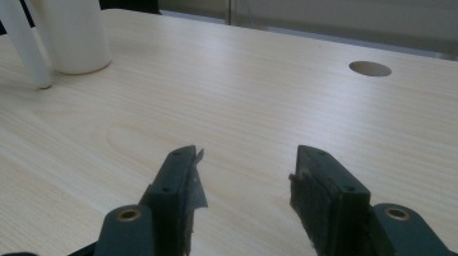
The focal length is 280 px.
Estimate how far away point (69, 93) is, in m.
0.295
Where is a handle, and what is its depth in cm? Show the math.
Pixel: (10, 21)
Endpoints: (13, 44), (33, 34)
Apparent span = sqrt((33 - 13)^2 + (44 - 34)^2) = 22 px
Physical span ≈ 2.1 cm
Depth = focal length * physical span / apparent span = 280 * 2.1 / 22 = 26.7 cm
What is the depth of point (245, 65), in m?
0.352
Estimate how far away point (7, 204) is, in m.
0.177
